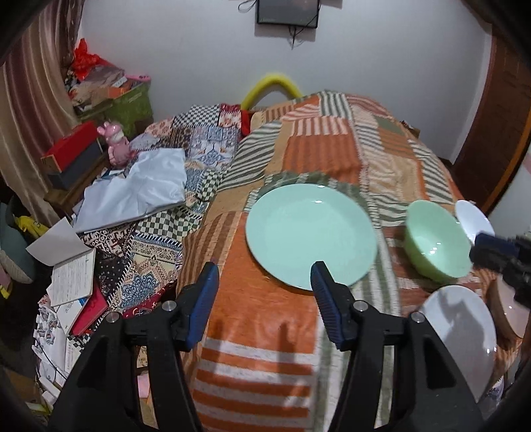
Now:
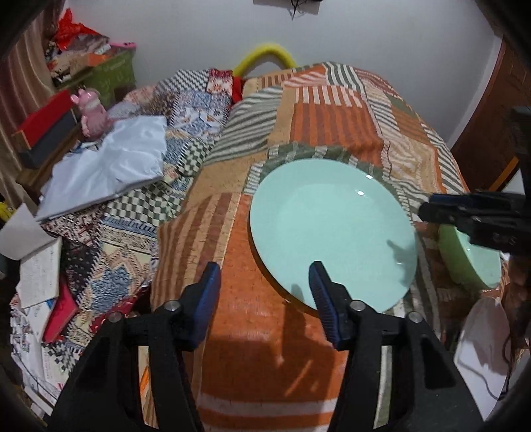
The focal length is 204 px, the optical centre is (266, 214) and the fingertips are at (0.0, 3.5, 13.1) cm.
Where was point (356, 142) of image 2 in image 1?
[335, 167]
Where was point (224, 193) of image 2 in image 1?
[230, 212]
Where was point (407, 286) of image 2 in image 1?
[363, 273]
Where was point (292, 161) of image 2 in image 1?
[280, 187]
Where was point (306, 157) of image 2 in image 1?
[291, 183]
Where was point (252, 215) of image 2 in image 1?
[247, 227]
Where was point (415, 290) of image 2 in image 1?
[373, 278]
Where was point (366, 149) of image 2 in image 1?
[344, 172]
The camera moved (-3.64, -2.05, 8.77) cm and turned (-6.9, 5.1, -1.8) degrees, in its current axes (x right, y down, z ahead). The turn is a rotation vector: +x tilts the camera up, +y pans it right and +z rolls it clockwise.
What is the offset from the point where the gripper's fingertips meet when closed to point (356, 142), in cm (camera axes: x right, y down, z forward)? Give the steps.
Match in image 1: (335, 167)
Lens distortion: too large to triangulate
Estimated depth: about 28.5 cm
Right of the camera: about 14.3 cm
Down from the camera: about -11.3 cm
Offset = (right, down, depth) - fingertips = (14.3, -11.3, 28.5) - (0.0, 3.5, 13.1) = (14.3, -14.8, 15.4) cm
Is that point where the fingertips would close? no
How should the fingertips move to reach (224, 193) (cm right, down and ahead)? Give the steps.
Match in image 1: (230, 212)
Lens distortion: small
With the camera's turn undone = (230, 212) rotated by (6.9, -5.1, 1.8) degrees = (211, 186)
Disparity in x = 211 - 224 = -13 px
Pixels from centre = 211 - 266 = -55 px
Depth = (focal length * move right - pixels from centre * move ahead) / disparity = (204 * (-3.64) - (-55) * 8.77) / (-13) = (-742.56 - (-482.35)) / (-13) = -260.21 / (-13) = 20.0 cm
Right of the camera = (x - centre x) * depth / focal length = (224 - 266) * 20.0 / 204 = -4.1 cm
Down from the camera = (y - centre y) * depth / focal length = (193 - 214) * 20.0 / 204 = -2.1 cm
Offset = (right, down, depth) - fingertips = (-4.1, -2.1, 20.0) - (0.0, 3.5, 13.1) = (-4.1, -5.6, 6.9) cm
Is that point where the fingertips would close? no
